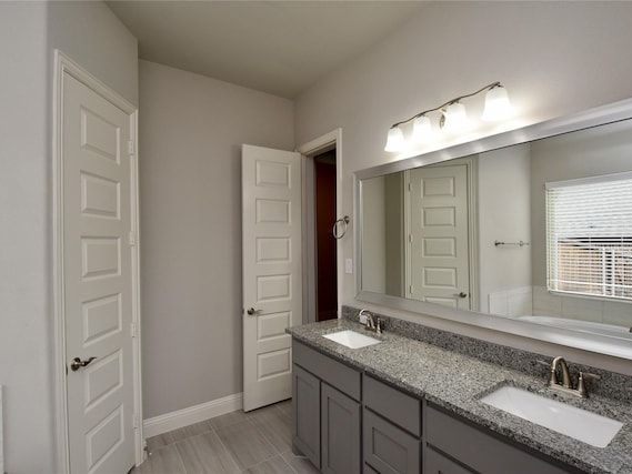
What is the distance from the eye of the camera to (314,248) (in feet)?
10.4

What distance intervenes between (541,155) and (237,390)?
2.77 m

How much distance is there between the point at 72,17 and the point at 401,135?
5.91 ft

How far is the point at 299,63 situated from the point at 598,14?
1.84 m

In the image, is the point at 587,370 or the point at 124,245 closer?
the point at 587,370

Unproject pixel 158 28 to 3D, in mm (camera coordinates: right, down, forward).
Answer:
(-1002, -1327, 2085)

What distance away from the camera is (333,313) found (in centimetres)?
423

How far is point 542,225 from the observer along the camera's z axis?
1.40 meters

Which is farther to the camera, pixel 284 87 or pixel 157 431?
pixel 284 87

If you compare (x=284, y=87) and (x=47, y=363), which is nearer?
(x=47, y=363)

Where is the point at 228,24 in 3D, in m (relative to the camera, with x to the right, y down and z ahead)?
(-0.55, -1.33, 2.06)

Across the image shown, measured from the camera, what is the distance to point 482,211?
163 cm

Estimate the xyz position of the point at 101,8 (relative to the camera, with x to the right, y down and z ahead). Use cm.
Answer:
(-119, -127, 182)

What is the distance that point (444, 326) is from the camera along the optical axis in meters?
1.79

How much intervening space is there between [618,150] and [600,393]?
0.90m

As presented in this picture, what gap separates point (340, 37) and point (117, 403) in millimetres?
2697

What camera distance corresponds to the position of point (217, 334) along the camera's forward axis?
2.76 metres

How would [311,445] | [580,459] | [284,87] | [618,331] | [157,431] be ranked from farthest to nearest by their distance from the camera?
[284,87], [157,431], [311,445], [618,331], [580,459]

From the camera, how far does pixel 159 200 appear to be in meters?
2.50

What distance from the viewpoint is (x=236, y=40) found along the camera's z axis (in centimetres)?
222

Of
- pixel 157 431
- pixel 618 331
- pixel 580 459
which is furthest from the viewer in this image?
pixel 157 431

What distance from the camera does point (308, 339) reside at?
1.95m

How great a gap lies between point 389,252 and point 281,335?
1.34 m
